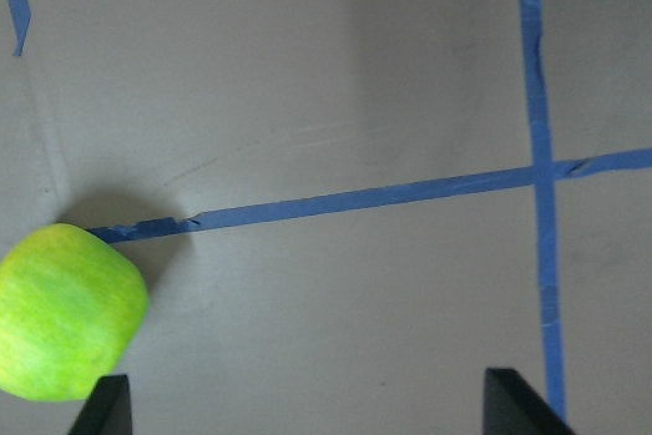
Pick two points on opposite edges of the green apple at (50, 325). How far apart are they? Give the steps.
Physical span: about 7.8 cm
Opposite edges: (10, 391), (102, 242)
Apparent span = sqrt((102 - 10)^2 + (391 - 242)^2) = 175 px
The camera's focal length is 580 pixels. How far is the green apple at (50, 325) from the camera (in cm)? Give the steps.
Depth = focal length * physical span / apparent span = 580 * 7.8 / 175 = 25.9 cm
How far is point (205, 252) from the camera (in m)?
0.310
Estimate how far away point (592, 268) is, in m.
0.300
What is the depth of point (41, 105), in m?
0.294
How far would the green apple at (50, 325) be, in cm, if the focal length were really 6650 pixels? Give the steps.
Depth = focal length * physical span / apparent span = 6650 * 7.8 / 175 = 296.4 cm
